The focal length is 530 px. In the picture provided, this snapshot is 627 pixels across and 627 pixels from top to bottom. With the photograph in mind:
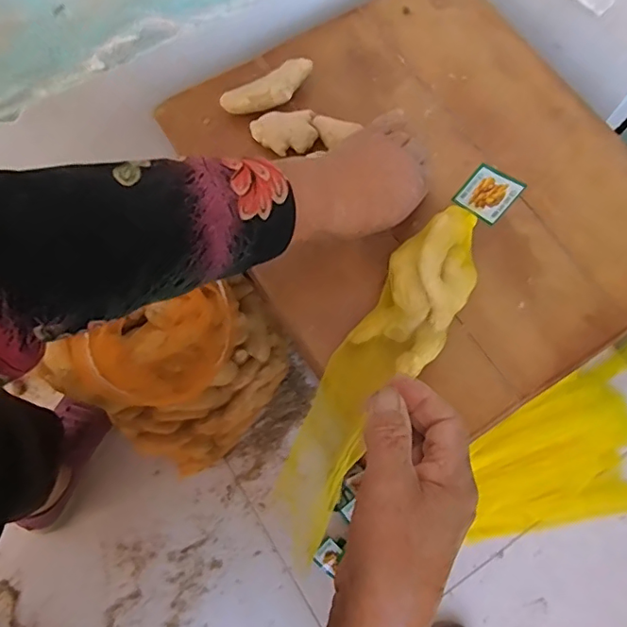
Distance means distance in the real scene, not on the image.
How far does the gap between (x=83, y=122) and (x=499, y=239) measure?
40.3 centimetres

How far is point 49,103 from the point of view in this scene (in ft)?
1.579

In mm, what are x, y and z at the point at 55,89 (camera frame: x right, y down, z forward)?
(-230, -200, 473)

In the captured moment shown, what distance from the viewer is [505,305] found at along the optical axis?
1.417 ft

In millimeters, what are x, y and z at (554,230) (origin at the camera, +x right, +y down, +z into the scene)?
(209, -72, 460)

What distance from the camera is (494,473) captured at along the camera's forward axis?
73.5 cm

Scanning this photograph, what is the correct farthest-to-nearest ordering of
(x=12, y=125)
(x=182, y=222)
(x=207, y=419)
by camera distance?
1. (x=207, y=419)
2. (x=12, y=125)
3. (x=182, y=222)

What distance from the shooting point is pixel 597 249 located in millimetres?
452

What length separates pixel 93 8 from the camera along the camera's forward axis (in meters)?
0.430

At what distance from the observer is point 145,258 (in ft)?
0.949

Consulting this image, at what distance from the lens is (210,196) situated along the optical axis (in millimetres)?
303

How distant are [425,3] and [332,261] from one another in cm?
29.6

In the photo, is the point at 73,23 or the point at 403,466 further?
the point at 73,23

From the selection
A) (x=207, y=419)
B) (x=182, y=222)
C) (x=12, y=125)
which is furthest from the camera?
(x=207, y=419)

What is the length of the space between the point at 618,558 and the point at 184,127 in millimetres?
797

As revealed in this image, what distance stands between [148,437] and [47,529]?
20.6 cm

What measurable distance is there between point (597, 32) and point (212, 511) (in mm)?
735

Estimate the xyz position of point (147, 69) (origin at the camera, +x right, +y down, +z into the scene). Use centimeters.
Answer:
(-15.7, -23.1, 50.3)

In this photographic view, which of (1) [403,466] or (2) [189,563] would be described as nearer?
(1) [403,466]

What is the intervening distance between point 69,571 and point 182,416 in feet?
0.947

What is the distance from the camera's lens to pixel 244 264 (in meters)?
0.343

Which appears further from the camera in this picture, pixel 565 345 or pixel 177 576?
pixel 177 576

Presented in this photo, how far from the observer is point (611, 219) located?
18.08 inches
